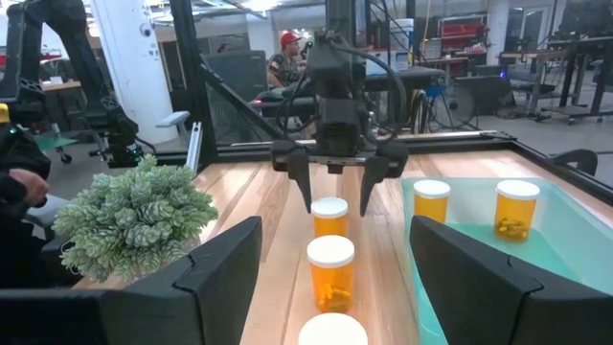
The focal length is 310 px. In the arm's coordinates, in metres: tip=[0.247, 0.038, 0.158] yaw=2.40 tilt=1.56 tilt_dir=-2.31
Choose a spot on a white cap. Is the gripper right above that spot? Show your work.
White cap: pixel (332, 329)
Where the gripper would land: below the image
Error right in the image ~ 0.002 m
Error up in the image ~ 0.066 m
Image right, in the arm's axes = (cos(yaw), sin(yaw)) = (cos(2.40), sin(2.40)) = (-0.737, 0.675)
Image up, in the arm's axes = (-sin(yaw), cos(yaw)) = (-0.675, -0.737)
Move = error right * image right + error up * image up = 0.002 * (-0.737, 0.675) + 0.066 * (-0.675, -0.737) = (-0.046, -0.047) m
Goal = tip + move = (0.247, 0.038) + (-0.046, -0.047) = (0.201, -0.009) m
Distance to move = sqrt((-0.046)**2 + (-0.047)**2) = 0.066 m
Lined up (within 0.02 m)? 0.066 >= 0.02, so no
